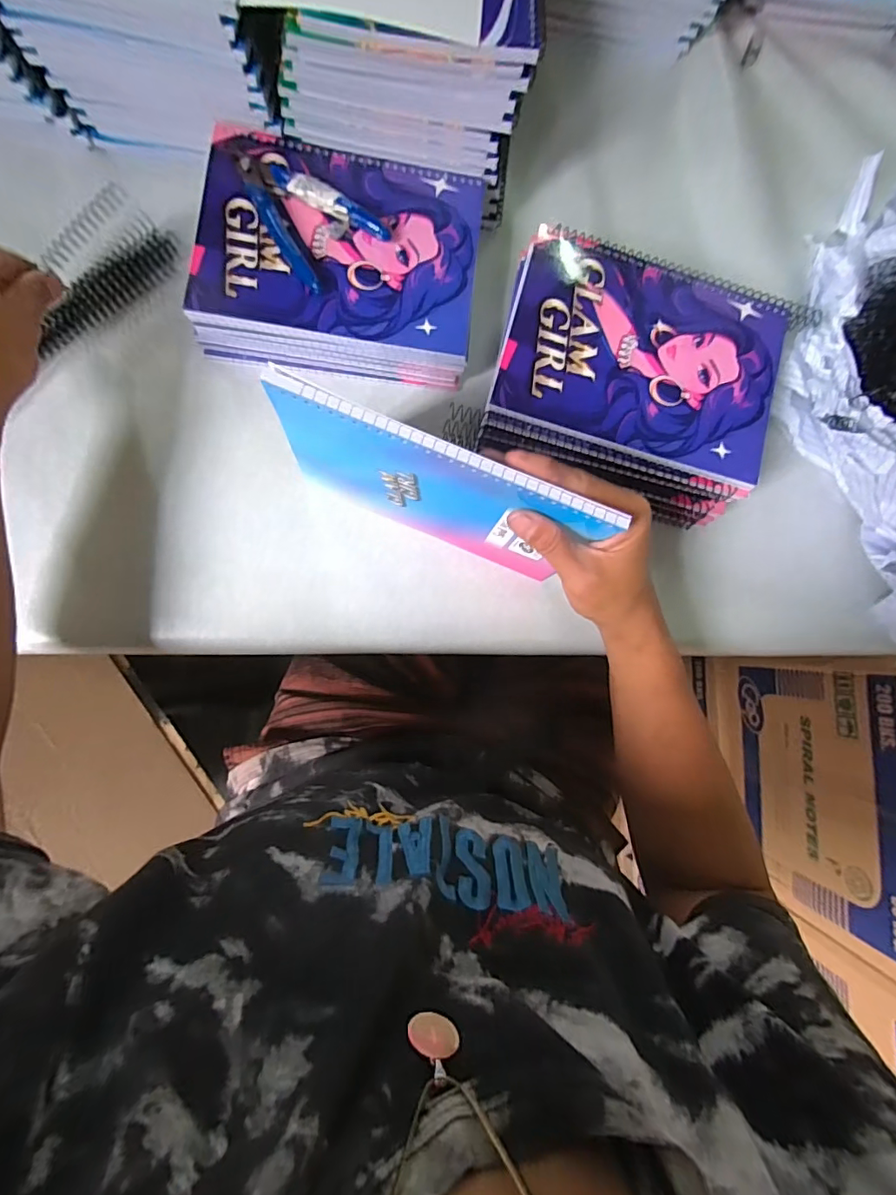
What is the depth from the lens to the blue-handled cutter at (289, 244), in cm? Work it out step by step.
Edges: (233, 156), (388, 239)
Actual size across the line of sight ≈ 12.4 cm
Size in the image = √((388 - 233)² + (239 - 156)²) = 176 px
Focal length ≈ 500 px
Distance from the camera = focal length × actual size / size in the image = 500 × 12.4 / 176 = 35.2 cm
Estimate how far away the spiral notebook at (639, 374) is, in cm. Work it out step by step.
Edges: (507, 322), (773, 393)
Actual size across the line of sight ≈ 19.7 cm
Size in the image = √((773 - 507)² + (393 - 322)²) = 275 px
Distance from the camera = focal length × actual size / size in the image = 500 × 19.7 / 275 = 35.8 cm
